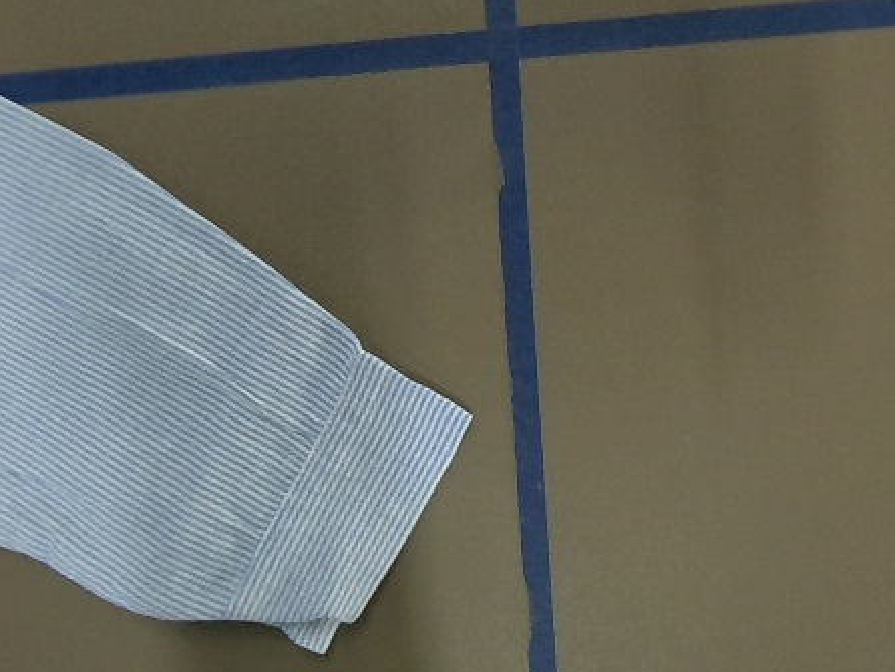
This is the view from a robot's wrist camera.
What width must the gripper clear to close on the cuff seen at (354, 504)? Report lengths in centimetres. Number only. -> 4.3
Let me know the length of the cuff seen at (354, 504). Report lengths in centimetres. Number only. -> 10.1
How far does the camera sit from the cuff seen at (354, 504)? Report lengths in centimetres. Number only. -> 32.6
